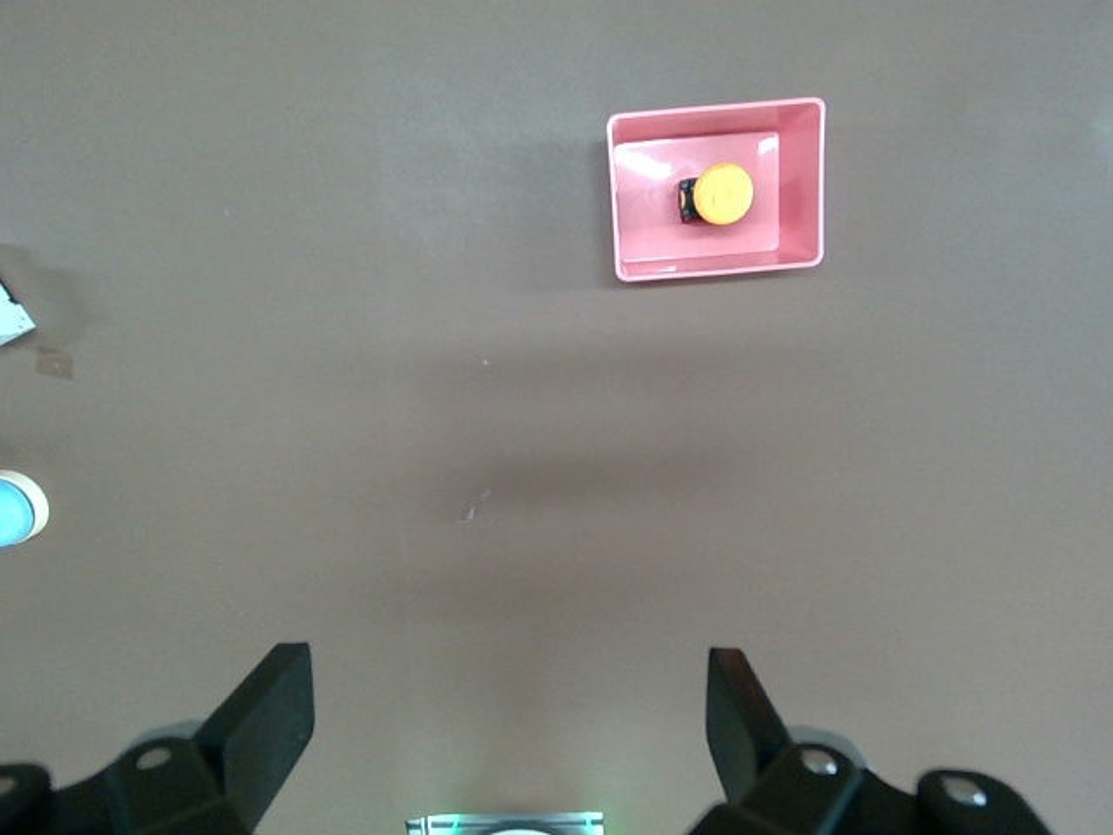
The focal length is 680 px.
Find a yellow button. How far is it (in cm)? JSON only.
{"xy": [724, 187], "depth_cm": 44.0}
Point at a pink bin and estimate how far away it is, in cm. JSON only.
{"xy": [658, 148], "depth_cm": 51.1}
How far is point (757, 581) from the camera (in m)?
0.602
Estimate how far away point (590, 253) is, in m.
0.531
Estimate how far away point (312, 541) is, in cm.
58.8
